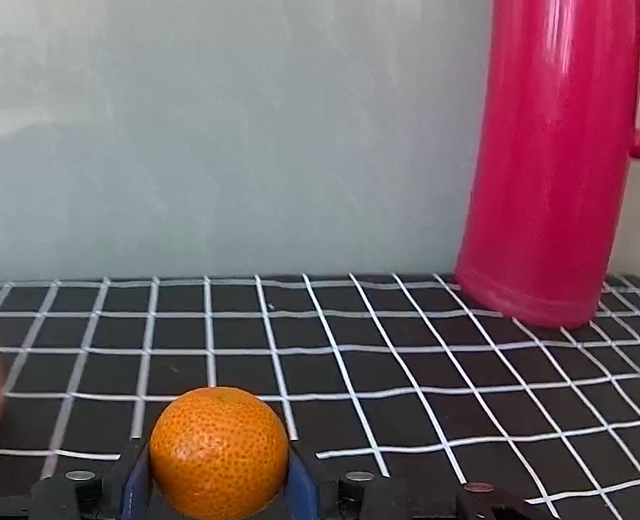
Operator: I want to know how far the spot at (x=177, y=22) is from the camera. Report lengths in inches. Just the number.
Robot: 15.2
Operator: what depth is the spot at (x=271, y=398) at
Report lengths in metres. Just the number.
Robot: 0.290
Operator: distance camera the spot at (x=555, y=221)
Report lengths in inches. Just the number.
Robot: 15.5
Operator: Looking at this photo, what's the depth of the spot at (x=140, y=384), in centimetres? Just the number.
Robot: 28.6
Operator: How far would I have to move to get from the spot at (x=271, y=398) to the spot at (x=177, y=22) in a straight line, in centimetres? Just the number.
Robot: 29.0
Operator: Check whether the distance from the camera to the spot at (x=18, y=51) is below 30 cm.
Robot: no
